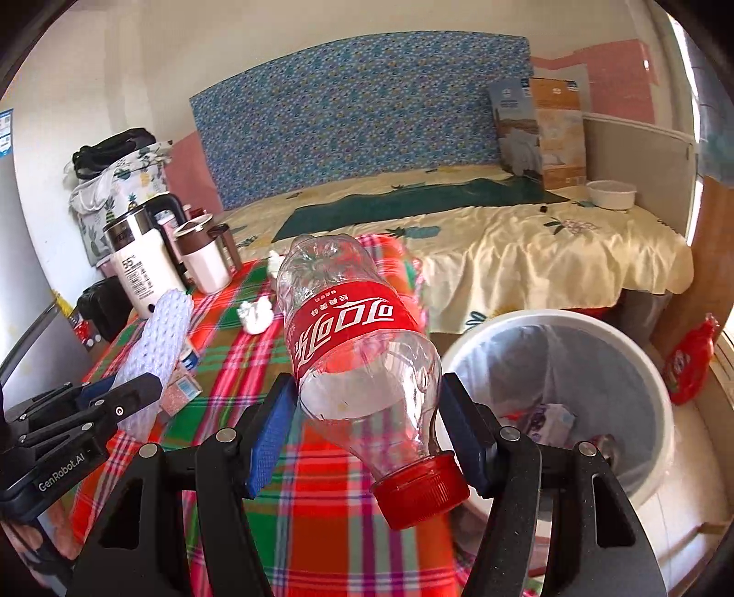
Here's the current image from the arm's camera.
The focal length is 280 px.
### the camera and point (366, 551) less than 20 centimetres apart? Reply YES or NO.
YES

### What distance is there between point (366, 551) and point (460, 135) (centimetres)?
About 161.4 centimetres.

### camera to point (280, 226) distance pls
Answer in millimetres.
It's roughly 1022 millimetres from the lens.

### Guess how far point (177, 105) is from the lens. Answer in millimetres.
Close to 1106 millimetres.

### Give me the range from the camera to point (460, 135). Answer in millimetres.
Estimated at 1230 millimetres.

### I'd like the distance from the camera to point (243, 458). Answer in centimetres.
Depth: 6.8 centimetres.

